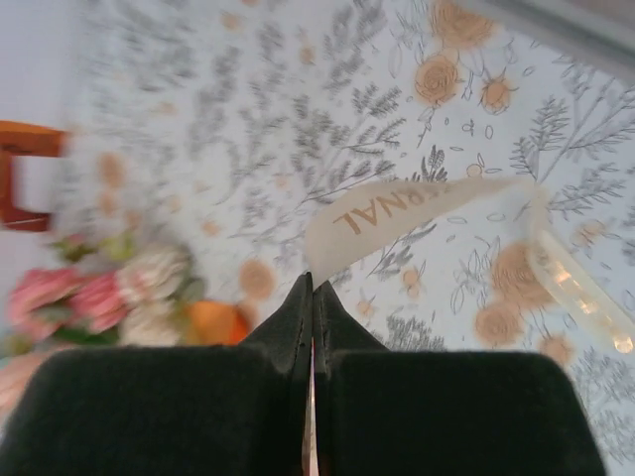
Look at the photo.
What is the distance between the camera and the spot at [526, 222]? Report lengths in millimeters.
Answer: approximately 251 mm
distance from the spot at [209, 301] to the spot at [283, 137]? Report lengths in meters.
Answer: approximately 0.182 m
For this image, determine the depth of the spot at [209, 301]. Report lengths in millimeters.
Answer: approximately 388 mm
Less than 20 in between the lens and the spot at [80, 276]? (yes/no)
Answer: yes
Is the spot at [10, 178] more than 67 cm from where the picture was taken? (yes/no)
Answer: no
